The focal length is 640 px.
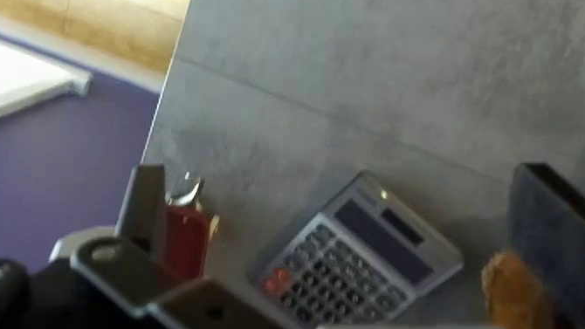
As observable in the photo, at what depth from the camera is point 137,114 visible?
1.12m

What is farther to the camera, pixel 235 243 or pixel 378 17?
pixel 235 243

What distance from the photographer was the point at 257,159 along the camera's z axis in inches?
20.26

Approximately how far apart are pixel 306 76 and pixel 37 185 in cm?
45.3

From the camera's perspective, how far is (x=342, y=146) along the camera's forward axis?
0.50m

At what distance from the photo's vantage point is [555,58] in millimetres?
458

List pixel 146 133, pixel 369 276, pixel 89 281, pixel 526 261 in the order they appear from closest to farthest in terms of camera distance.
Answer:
pixel 89 281
pixel 526 261
pixel 369 276
pixel 146 133

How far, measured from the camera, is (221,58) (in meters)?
0.50

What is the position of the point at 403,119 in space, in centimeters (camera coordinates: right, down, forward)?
(8.1, -3.4, 48.8)

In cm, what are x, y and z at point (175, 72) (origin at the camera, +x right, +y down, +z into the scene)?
(-9.6, -7.4, 50.9)

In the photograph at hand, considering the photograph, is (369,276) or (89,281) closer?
(89,281)

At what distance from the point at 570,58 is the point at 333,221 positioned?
0.655 ft

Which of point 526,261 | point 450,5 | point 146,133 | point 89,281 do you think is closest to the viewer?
point 89,281

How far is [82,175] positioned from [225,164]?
0.40 metres

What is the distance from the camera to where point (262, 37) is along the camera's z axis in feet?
1.60

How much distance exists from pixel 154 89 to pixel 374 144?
34.04 inches

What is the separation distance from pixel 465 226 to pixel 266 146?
0.16 meters

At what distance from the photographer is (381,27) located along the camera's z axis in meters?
0.47

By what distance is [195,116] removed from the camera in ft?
1.69

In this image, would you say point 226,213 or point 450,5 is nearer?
point 450,5

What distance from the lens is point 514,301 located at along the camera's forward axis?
468 millimetres

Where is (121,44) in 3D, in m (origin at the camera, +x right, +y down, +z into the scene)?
(-0.374, -0.262, 1.357)

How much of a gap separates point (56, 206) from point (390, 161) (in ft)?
1.44
